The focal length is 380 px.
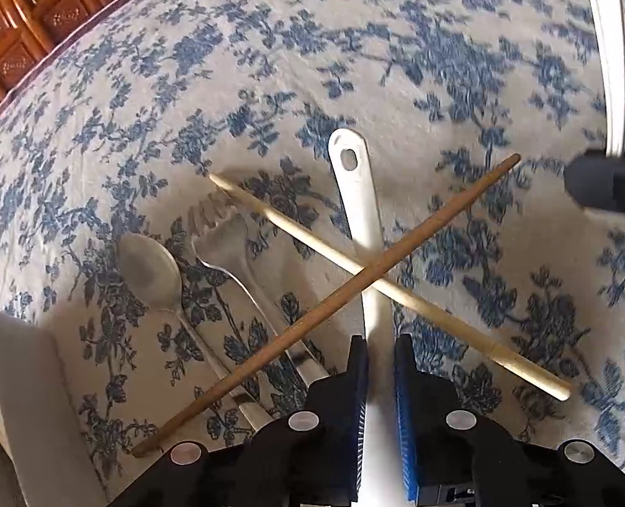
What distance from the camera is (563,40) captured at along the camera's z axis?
7.31 inches

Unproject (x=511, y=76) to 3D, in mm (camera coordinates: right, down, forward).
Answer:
(111, -105, 182)

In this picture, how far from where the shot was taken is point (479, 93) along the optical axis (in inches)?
7.18

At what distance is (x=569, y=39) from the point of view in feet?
0.608

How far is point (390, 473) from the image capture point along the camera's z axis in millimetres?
102

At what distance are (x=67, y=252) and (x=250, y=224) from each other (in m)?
0.144

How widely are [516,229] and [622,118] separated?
0.242 ft

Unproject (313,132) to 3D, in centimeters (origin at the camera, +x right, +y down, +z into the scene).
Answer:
(-0.1, -6.5, 19.9)

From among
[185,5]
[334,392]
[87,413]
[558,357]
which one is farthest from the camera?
[185,5]

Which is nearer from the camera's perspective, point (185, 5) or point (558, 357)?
point (558, 357)

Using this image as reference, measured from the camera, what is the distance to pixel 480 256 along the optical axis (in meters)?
0.147

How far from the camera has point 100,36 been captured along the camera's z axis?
0.388m

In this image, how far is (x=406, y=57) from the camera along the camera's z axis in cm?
20.8

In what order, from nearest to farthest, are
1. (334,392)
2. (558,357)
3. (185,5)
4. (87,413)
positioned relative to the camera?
(334,392), (558,357), (87,413), (185,5)

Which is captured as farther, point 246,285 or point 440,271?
point 246,285

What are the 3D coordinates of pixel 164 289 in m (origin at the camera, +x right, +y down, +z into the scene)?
(-0.075, 0.017, 0.181)

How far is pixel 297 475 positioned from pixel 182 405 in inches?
4.21

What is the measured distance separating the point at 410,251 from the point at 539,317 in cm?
5.9

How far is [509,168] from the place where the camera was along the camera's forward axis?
0.157 metres

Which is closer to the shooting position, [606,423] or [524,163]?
[606,423]

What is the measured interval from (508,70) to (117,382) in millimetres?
277

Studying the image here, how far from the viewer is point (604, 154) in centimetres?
9.1

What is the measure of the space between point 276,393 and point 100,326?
0.114m
